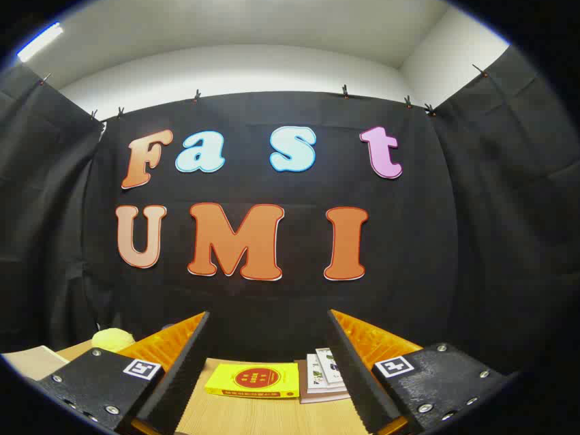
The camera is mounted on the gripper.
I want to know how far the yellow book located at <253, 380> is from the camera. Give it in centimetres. Estimated at 46.4 centimetres.
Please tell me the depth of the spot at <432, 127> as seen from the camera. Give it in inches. The depth is 34.6 inches.
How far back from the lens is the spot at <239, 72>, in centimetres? Roughly 110.2 centimetres from the viewpoint.
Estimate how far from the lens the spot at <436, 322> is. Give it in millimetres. It's 739 millimetres away.
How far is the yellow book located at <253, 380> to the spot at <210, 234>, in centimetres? Roughly 60.4 centimetres.
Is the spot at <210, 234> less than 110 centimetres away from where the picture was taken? Yep.
